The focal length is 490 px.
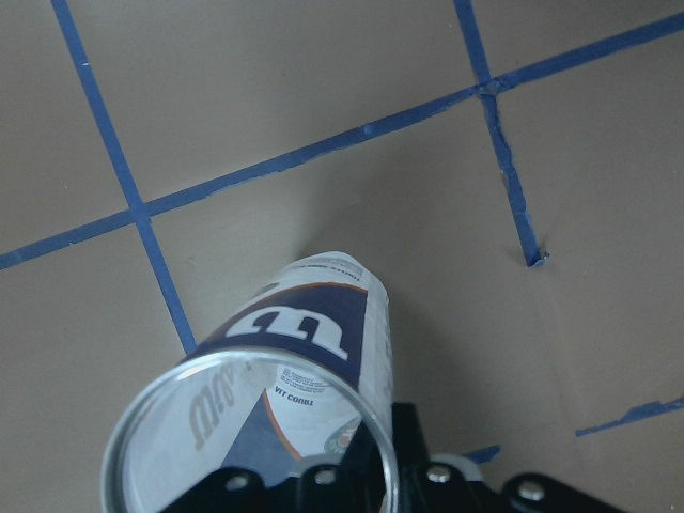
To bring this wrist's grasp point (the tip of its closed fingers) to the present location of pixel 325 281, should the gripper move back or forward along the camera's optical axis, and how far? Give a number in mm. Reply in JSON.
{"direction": "forward", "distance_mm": 71}

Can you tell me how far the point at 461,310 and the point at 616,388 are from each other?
0.118 meters

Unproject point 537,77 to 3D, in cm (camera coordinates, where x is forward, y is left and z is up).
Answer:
(30.9, -11.9, 11.2)

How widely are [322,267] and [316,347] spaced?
4.90 inches

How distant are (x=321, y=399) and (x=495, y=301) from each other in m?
0.151

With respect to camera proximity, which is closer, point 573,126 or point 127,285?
point 573,126

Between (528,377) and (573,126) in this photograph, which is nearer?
(573,126)

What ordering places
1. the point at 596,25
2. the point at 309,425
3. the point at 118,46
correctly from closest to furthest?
the point at 309,425 < the point at 596,25 < the point at 118,46

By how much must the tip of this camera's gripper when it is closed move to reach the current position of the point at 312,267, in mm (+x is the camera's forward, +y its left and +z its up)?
(113, 31, 52)

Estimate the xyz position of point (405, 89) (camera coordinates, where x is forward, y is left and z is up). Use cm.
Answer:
(31.6, -3.8, 10.6)

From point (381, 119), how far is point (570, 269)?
159 millimetres

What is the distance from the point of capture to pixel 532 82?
0.310 metres

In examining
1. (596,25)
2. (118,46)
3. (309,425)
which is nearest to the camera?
(309,425)

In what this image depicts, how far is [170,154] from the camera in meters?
0.334

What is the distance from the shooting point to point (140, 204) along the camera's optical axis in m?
0.340

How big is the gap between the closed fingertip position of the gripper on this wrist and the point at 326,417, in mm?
82

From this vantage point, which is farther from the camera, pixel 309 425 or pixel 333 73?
pixel 333 73

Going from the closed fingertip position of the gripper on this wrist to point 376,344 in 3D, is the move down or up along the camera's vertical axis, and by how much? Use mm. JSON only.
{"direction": "up", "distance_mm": 24}

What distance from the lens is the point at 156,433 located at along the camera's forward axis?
6.71 inches

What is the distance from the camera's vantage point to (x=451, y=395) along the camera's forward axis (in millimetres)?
345

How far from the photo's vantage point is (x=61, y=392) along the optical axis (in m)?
0.367

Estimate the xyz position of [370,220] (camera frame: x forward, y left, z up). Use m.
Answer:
(0.331, -0.016, 0.023)

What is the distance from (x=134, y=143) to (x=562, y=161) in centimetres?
28.3

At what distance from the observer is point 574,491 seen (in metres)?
0.106

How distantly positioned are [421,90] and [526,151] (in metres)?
0.078

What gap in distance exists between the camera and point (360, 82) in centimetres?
31.8

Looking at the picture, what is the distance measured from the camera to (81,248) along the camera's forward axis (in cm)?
34.9
